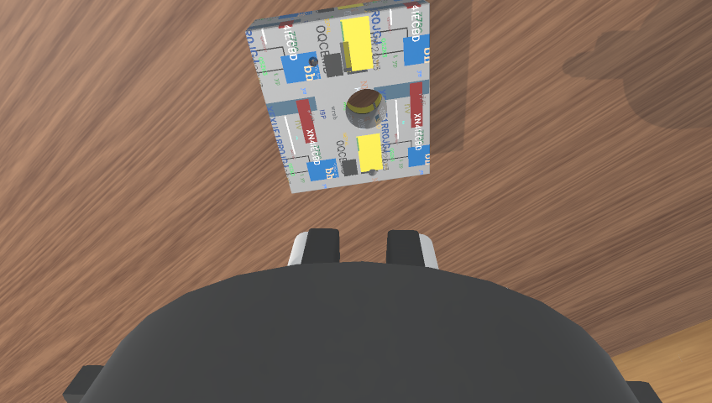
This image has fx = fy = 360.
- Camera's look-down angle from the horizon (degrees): 53 deg
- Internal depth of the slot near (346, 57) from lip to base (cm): 0.7 centimeters
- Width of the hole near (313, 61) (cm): 0.5 centimeters
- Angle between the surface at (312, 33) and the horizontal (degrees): 0 deg
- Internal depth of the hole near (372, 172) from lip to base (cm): 0.7 centimeters
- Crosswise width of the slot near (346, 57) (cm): 0.5 centimeters
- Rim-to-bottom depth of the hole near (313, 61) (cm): 1.0 centimeters
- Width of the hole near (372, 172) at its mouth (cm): 0.5 centimeters
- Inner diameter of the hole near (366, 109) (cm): 2.4 centimeters
